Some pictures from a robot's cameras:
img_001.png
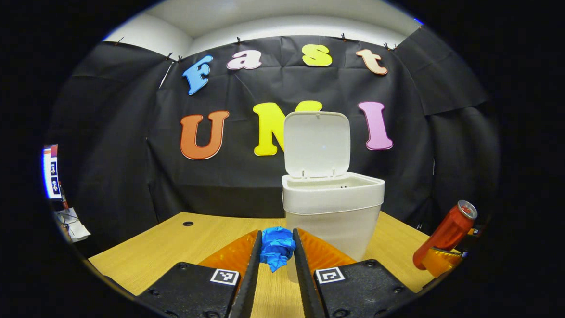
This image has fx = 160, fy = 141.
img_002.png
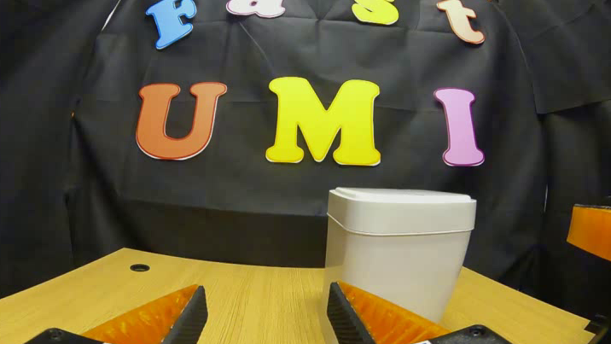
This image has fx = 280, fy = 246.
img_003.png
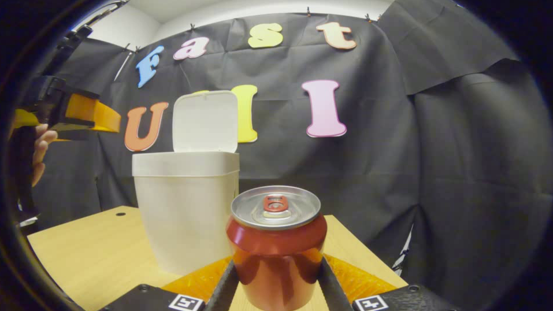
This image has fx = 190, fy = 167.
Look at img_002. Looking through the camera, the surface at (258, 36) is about 775 millimetres away.
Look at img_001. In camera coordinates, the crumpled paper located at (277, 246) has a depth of 104 millimetres.
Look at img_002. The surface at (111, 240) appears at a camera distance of 681 millimetres.
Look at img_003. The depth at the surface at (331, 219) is 672 millimetres.
